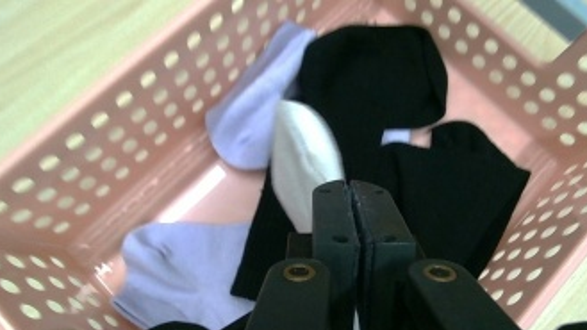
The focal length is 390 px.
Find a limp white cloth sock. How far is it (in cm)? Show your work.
Position in the image: (241, 118)
Endpoints: (228, 162), (278, 28)
Span in pixels = sqrt((278 - 228)^2 + (162 - 28)^2) = 143 px
Real span: about 8.9 cm
Depth = focal length * real span / span in pixels = 390 * 8.9 / 143 = 24.3 cm
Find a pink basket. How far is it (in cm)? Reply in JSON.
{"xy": [120, 168], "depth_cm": 22.3}
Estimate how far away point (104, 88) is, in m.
0.174
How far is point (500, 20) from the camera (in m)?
0.285
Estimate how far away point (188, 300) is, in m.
0.232
